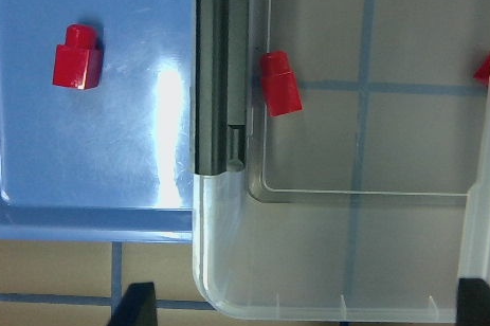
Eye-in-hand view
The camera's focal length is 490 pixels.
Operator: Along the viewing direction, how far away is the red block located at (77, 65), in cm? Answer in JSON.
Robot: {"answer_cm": 43.9}
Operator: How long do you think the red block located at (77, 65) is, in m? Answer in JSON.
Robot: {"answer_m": 0.057}
